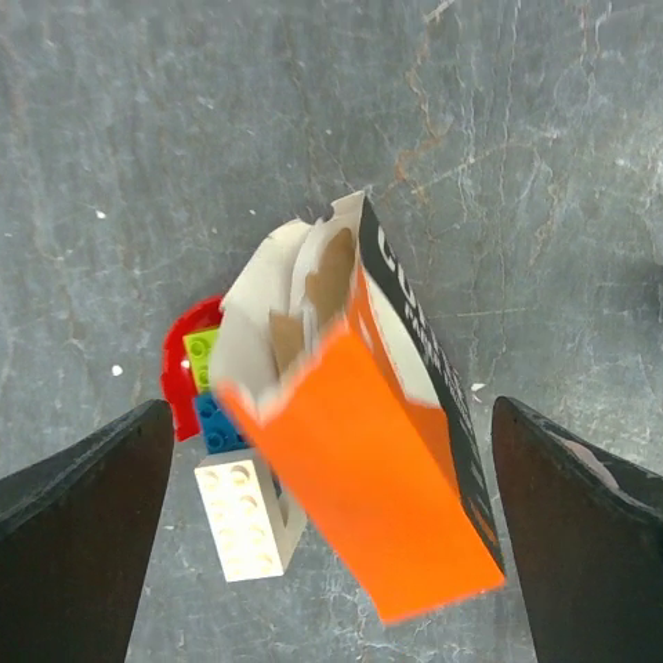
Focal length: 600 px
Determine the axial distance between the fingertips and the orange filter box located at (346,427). about 21 mm
